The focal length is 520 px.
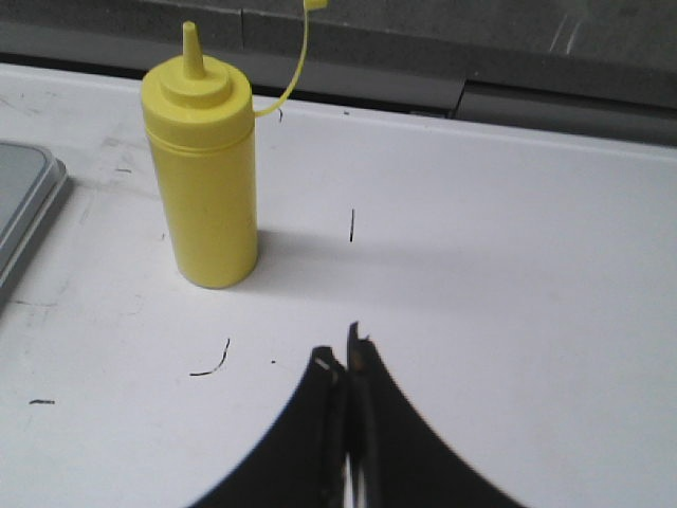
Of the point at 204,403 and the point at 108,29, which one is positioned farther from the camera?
the point at 108,29

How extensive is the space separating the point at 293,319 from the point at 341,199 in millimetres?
131

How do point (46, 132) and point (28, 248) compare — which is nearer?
point (28, 248)

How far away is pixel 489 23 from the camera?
0.510 metres

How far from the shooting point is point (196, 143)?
0.284m

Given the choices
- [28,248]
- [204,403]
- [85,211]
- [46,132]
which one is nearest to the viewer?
[204,403]

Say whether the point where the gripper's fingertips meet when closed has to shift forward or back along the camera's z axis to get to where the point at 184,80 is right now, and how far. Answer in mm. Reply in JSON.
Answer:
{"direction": "forward", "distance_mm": 162}

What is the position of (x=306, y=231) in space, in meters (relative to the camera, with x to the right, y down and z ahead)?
(-0.025, -0.009, 0.444)

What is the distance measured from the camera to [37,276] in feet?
1.275

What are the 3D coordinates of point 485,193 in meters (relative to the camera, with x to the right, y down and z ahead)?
(0.142, -0.046, 0.497)

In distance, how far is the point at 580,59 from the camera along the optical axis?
0.490m

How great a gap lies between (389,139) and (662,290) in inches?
10.97

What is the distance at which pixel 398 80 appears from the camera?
21.05 inches

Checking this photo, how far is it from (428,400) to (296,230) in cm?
17.5

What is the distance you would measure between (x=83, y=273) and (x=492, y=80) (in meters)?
0.406

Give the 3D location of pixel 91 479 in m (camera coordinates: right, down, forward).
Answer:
(-0.143, 0.140, 0.308)

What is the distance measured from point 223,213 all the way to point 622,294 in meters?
0.333

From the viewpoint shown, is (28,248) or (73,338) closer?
(73,338)

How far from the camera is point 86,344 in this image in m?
0.360

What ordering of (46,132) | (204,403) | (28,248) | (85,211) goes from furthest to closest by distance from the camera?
(46,132) → (85,211) → (28,248) → (204,403)

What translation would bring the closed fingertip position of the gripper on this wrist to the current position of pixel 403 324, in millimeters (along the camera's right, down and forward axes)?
(49, 31, 281)

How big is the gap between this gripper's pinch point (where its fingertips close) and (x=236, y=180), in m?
0.222

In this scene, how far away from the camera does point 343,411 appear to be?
0.087m

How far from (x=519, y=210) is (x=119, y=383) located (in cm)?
36.6

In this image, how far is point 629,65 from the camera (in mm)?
492

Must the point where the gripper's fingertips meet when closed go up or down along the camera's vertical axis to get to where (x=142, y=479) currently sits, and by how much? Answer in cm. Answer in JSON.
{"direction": "down", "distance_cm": 10.9}

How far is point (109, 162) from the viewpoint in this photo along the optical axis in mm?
469
